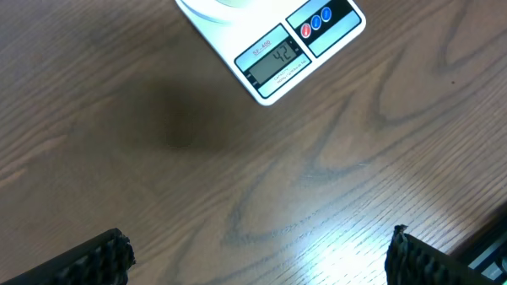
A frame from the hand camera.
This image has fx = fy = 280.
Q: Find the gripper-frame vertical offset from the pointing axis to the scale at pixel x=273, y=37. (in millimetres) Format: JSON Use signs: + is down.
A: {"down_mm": -53}
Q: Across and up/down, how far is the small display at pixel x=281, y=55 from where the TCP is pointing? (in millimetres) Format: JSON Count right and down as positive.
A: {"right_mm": 23, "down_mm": -36}
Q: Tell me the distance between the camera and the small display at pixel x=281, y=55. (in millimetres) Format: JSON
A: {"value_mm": 298}
